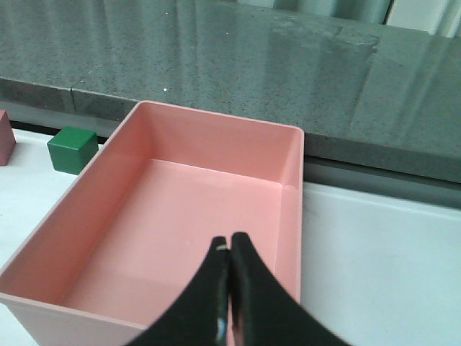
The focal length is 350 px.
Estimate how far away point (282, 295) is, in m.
0.08
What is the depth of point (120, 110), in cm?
53.6
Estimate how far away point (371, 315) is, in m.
0.40
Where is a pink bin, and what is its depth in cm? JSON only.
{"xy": [296, 154], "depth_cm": 49.1}
